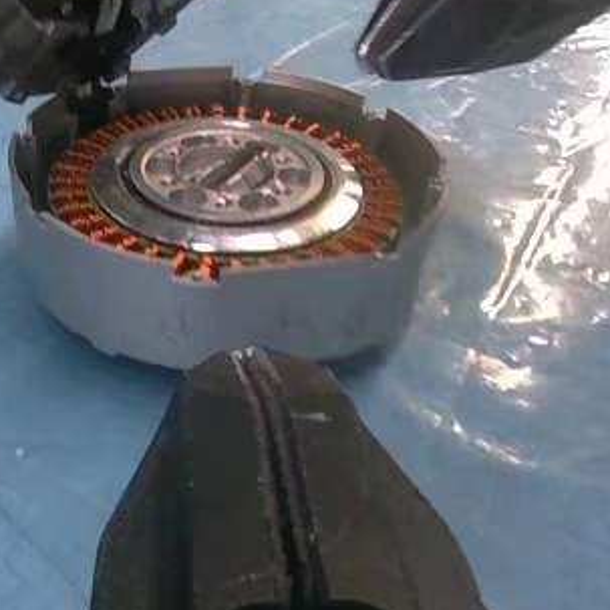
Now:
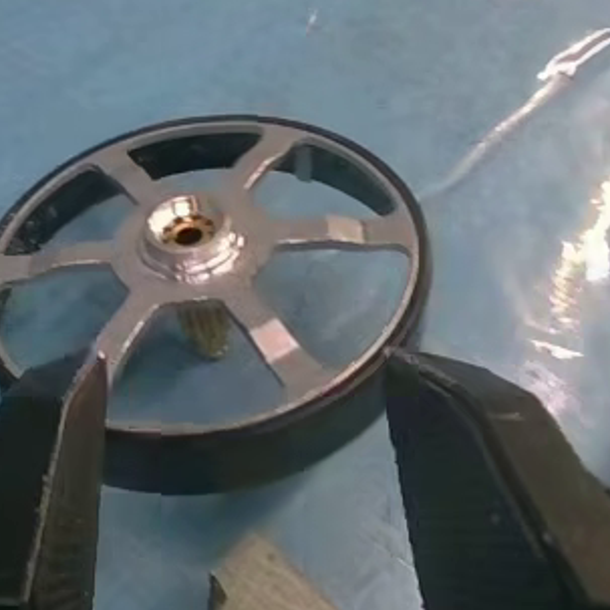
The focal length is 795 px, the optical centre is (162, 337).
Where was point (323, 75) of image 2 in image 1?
out of view
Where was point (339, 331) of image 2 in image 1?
out of view
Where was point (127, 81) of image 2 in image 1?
out of view
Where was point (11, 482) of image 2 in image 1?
on the gripper
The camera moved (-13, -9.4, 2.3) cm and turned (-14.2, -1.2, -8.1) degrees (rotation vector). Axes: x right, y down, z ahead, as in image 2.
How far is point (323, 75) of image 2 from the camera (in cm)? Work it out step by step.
In image 1: out of view, so can't triangulate
Depth ~ 22.1 cm
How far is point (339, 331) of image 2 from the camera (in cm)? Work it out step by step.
In image 1: out of view, so can't triangulate
Depth ~ 16.8 cm
